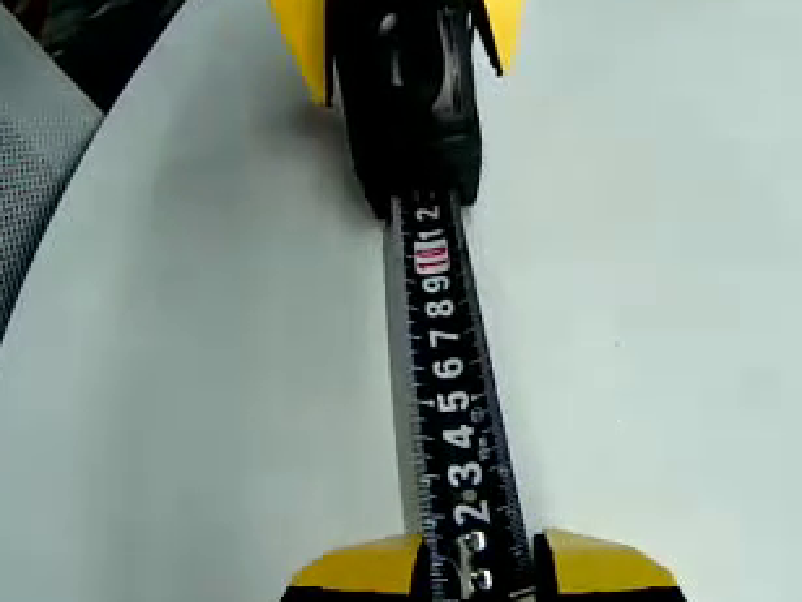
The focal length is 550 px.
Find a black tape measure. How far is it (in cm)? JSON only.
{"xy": [475, 530], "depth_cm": 11.7}
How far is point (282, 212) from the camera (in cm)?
20.6
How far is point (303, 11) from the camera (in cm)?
16.9
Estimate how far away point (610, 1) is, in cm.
31.9
